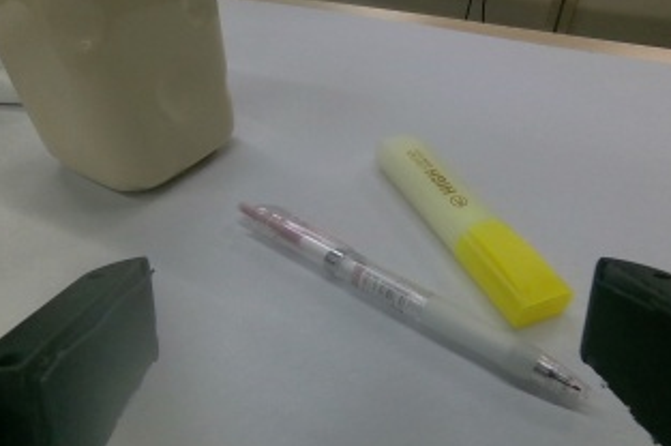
From this photo, how wide is the yellow highlighter?
2.3 centimeters

